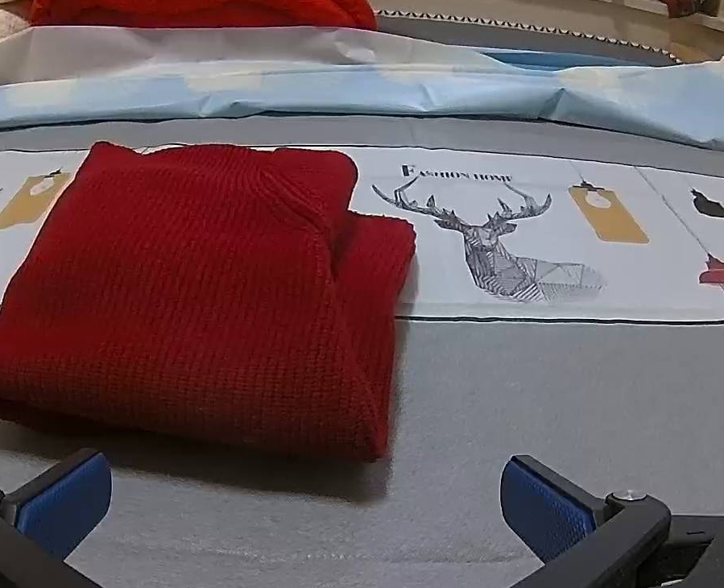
The range from the camera to pixel <239, 131> is 71.2 cm.
The camera is separated from pixel <562, 118> by 78.8 cm.
Pixel <603, 366> appears at a camera distance of 39.8 cm.
Comparing pixel <166, 498> and pixel <535, 476>, the more distant object is pixel <166, 498>.
